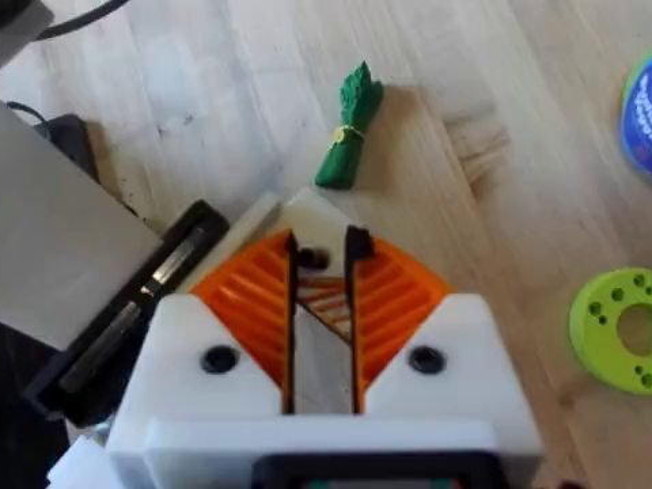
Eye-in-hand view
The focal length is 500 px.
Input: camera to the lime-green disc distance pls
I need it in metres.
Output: 0.379 meters
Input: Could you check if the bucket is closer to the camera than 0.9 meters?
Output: I don't see any bucket in this image.
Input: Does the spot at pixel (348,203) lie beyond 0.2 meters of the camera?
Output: Yes
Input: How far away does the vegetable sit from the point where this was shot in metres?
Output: 0.402 meters
